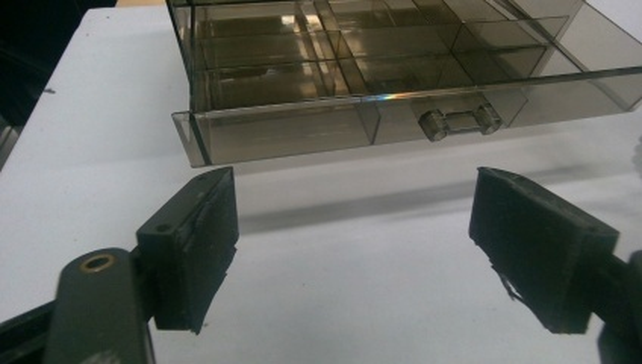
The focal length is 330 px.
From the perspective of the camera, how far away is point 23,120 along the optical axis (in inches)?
42.22

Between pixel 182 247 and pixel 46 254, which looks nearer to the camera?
pixel 182 247

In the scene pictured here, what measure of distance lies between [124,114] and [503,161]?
0.238 meters

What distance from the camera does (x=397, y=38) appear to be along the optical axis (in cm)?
18.5

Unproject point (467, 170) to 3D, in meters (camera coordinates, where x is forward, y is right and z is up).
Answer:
(0.191, 0.085, 0.007)

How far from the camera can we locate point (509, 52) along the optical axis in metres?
0.206

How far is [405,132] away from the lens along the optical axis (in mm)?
147

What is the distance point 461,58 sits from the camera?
0.201m

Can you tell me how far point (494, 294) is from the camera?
0.143 meters

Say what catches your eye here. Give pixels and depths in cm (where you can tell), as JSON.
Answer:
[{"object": "small clear handle", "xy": [461, 120]}, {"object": "drawer", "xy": [303, 129], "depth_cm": 13.6}]

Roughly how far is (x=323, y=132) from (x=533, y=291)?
9.4cm

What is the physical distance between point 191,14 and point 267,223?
103mm

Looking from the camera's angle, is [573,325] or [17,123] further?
[17,123]

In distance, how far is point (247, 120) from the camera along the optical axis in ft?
0.416

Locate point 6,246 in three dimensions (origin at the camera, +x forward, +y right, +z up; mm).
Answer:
(148, -142, -29)

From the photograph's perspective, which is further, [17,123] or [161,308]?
[17,123]

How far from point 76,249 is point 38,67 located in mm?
1212

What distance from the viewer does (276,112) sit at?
127 millimetres
